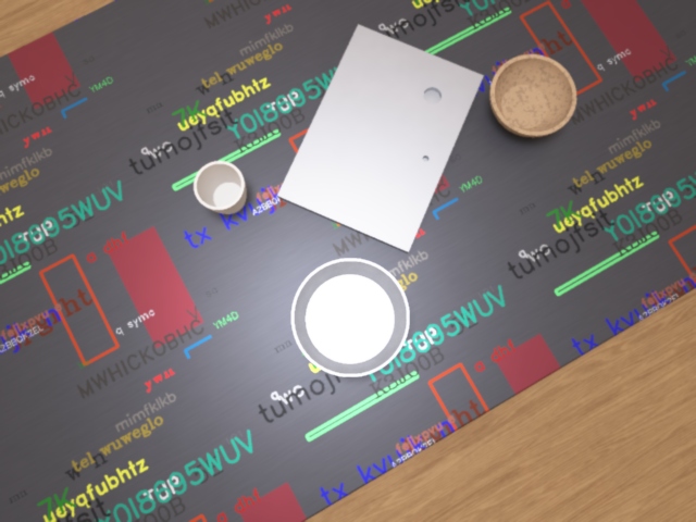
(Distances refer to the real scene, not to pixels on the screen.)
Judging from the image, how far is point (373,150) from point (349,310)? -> about 17 centimeters
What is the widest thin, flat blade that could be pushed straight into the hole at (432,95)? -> about 2 centimeters
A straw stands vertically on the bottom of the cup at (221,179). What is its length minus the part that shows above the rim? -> about 4 centimeters
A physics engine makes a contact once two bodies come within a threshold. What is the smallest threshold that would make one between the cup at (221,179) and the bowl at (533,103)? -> about 27 centimeters
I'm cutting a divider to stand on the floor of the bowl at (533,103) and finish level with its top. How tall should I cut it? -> about 3 centimeters
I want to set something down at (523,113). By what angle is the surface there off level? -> about 0 degrees
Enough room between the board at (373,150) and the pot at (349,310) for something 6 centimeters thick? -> no
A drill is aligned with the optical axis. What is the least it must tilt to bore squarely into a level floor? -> about 8 degrees
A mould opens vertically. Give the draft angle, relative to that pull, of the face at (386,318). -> about 90 degrees
